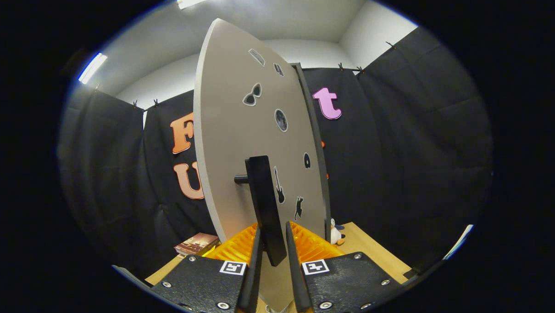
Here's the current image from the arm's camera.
Does point column 204, row 156 or point column 367, row 225 sit farther from the camera?
point column 367, row 225
Would you say point column 334, row 231 lies more than 1.3 metres from where the camera is?
Nope.
Compare the depth of point column 322, row 56 and point column 324, row 70; which is closer to the camera?
point column 324, row 70
In this picture, how far from the camera is point column 165, row 109 in m? Number only.
0.858
Can you tell how far point column 344, row 212 is from the camera in m? Number only.
0.840
